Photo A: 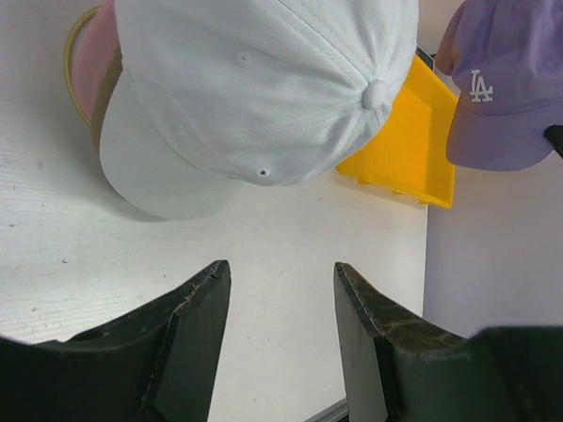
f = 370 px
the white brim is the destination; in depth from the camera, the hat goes farther
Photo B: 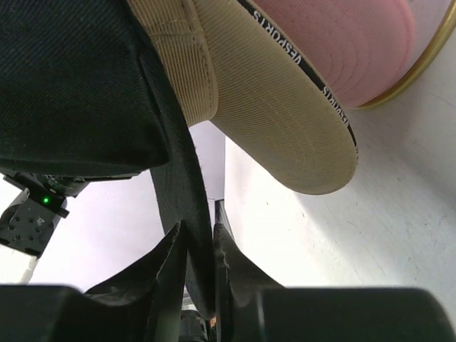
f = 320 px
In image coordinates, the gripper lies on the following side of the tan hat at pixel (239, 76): left.
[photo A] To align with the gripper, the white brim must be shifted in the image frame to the right.
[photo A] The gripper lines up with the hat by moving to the left.
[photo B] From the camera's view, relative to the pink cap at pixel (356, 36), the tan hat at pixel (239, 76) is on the left.
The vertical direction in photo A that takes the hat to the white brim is down.
